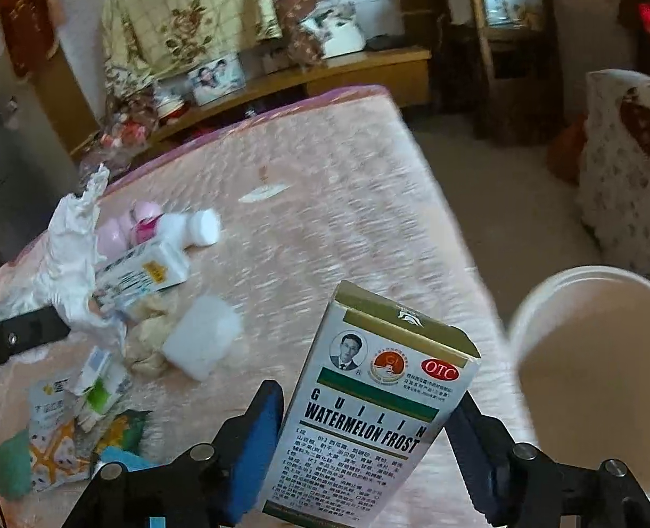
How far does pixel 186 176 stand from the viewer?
55.9 centimetres

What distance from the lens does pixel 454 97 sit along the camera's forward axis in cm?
143.1

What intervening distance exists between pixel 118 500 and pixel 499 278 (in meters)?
0.854

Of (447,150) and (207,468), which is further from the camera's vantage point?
(447,150)

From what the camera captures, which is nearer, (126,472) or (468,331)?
(126,472)

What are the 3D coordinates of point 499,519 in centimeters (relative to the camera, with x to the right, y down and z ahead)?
(3.9, 5.8, 5.0)

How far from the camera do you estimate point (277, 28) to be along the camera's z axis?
111.5 cm

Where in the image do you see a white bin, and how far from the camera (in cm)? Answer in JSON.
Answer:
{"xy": [614, 379], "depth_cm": 31.3}

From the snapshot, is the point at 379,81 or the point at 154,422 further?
the point at 379,81

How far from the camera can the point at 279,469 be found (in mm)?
97

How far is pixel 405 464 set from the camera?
0.293ft

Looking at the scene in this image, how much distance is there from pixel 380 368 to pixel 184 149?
786mm

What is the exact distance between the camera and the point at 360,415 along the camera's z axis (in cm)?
8.9

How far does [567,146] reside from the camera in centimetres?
87.8

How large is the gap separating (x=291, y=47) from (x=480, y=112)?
33.58 inches

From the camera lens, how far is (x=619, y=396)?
12.00 inches

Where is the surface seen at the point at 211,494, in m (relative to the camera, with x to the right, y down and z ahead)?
(-0.028, 0.051, 0.058)

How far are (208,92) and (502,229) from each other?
1.410 m
